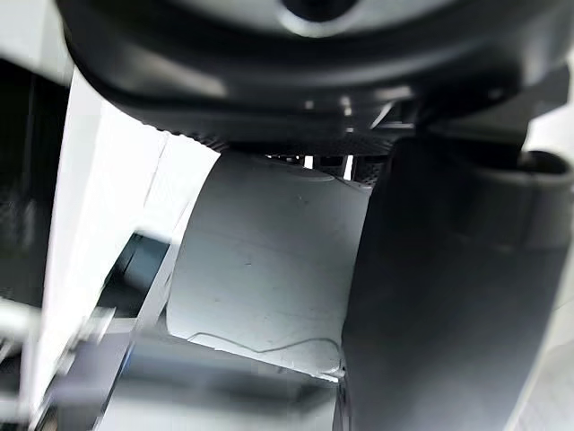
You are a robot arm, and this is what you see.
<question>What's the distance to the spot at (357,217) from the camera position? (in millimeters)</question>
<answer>74 millimeters</answer>
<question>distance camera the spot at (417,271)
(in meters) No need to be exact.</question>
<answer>0.05 meters</answer>
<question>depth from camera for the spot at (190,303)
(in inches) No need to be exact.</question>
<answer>3 inches</answer>
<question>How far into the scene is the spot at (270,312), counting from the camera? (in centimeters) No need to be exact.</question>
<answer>7 centimeters</answer>
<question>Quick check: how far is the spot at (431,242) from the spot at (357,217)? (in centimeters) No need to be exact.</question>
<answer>3 centimeters</answer>
